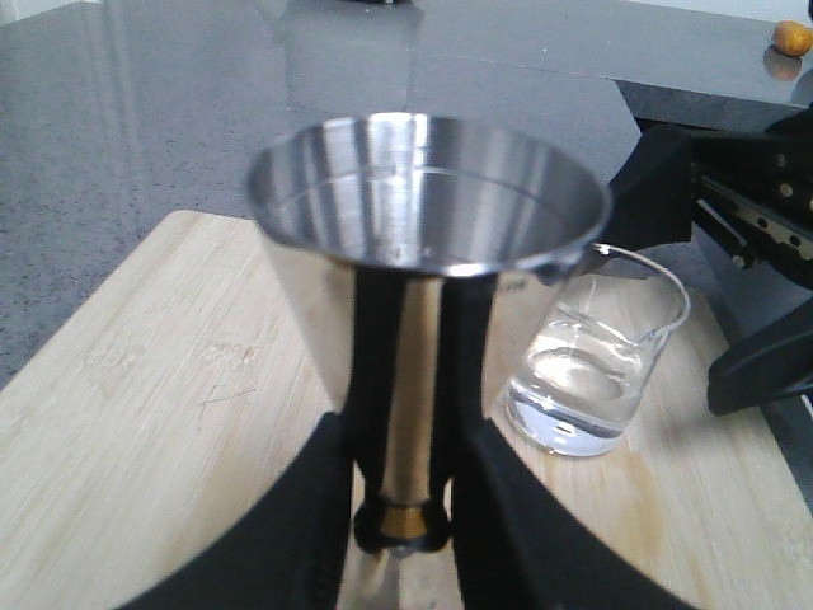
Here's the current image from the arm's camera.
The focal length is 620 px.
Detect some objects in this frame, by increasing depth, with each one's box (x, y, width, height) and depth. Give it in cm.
1. wooden cutting board: [0, 212, 813, 398], 22.3 cm
2. orange fruit: [772, 20, 41, 37], 92.0 cm

